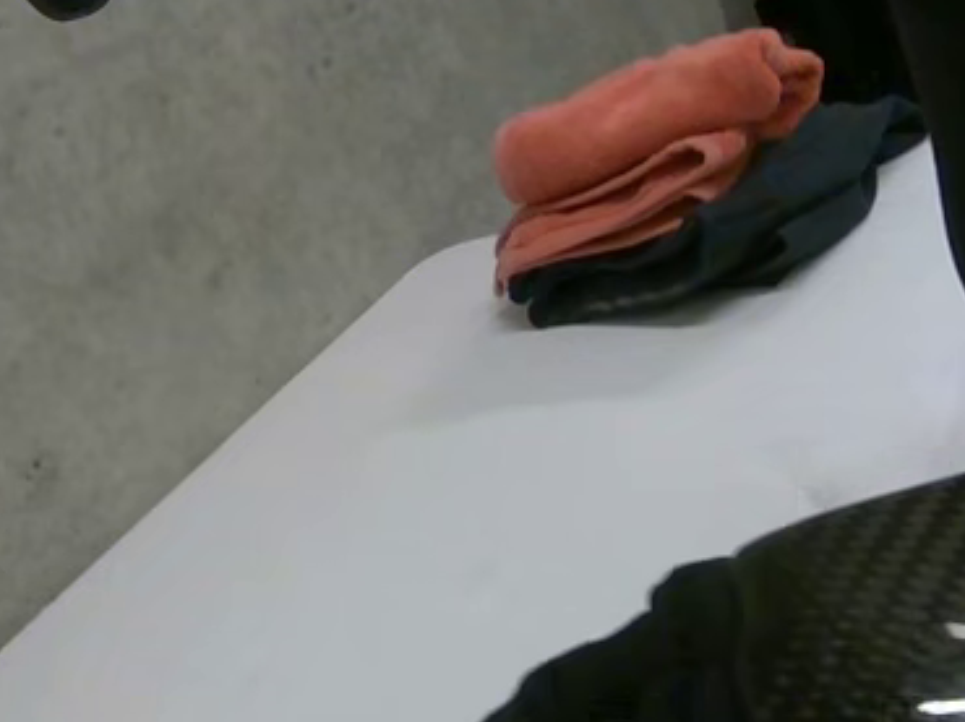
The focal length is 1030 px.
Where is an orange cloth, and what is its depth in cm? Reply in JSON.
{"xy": [640, 204], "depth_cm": 59.4}
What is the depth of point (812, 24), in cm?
185.0
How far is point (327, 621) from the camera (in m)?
0.48
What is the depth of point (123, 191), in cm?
76.7
